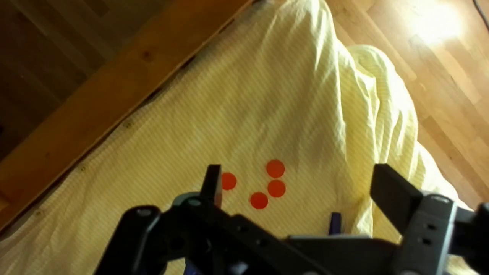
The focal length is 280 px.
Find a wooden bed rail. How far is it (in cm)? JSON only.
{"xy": [114, 83], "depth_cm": 37.2}
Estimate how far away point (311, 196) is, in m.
0.507
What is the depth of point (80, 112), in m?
0.382
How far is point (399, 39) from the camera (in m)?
1.221
